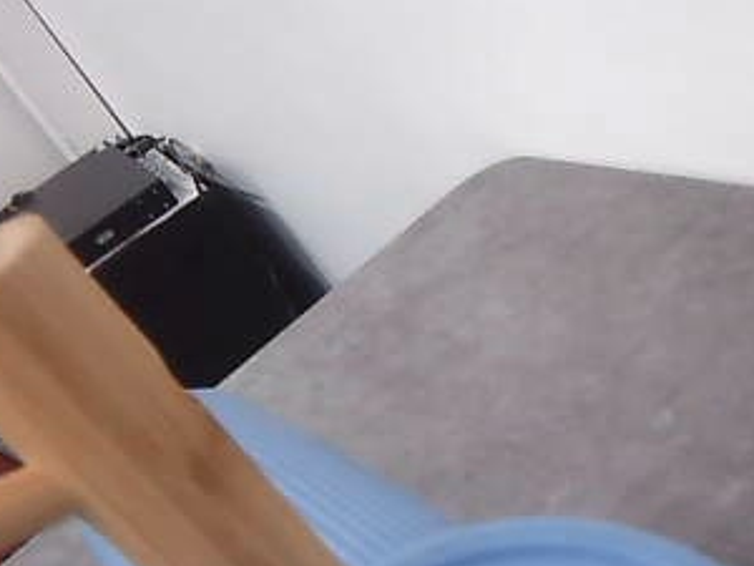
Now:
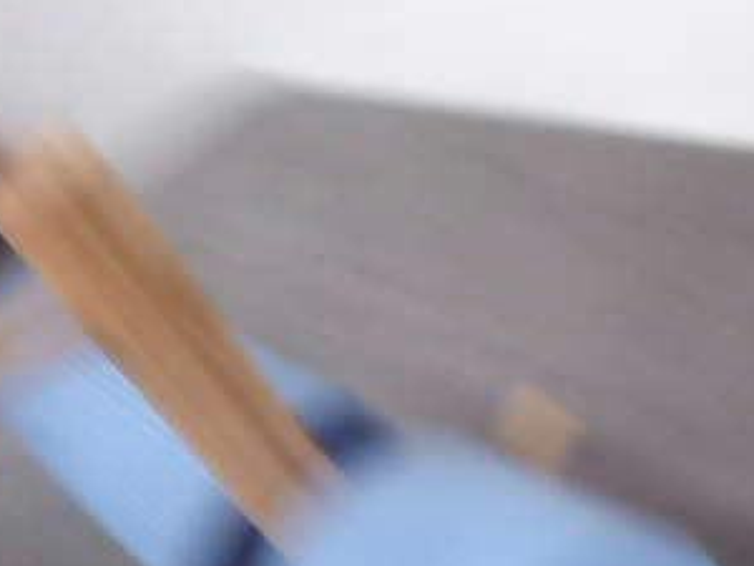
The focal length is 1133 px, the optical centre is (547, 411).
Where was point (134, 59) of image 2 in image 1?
[436, 181]
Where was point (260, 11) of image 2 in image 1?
[549, 129]
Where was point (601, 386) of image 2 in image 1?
out of view
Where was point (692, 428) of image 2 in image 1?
out of view
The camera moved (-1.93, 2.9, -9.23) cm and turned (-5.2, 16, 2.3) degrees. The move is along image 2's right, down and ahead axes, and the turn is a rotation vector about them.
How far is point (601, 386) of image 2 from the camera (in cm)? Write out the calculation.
In image 1: out of view, so can't triangulate
Estimated depth ~ 59.3 cm
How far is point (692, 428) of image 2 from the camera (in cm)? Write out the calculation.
In image 1: out of view, so can't triangulate
Estimated depth ~ 55.7 cm
